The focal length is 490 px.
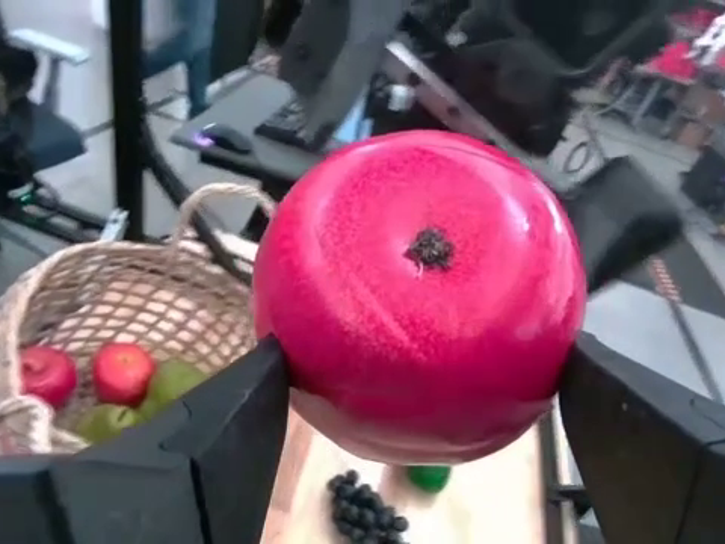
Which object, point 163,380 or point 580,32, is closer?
point 580,32

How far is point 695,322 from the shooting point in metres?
2.987

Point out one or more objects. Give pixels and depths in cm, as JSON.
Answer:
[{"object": "dark calyx", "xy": [431, 247], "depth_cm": 9.5}]

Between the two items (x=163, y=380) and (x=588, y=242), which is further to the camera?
(x=163, y=380)

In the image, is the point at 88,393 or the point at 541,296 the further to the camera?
the point at 88,393

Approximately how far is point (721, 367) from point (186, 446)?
10.865 feet

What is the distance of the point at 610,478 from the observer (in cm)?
7.9

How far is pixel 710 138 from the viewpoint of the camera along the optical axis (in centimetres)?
462.1

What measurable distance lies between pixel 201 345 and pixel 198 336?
0.013m

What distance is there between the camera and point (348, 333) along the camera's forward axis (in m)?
0.091

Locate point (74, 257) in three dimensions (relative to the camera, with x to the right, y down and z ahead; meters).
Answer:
(-0.300, -0.015, 0.512)

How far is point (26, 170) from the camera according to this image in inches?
32.78

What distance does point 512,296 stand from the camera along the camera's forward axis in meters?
0.091

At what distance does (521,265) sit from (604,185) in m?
0.115

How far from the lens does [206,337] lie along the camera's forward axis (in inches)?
25.93

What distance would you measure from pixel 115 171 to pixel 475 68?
0.659 m

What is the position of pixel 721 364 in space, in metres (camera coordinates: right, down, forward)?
(1.991, 0.515, 2.665)

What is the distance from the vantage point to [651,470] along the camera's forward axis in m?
0.069
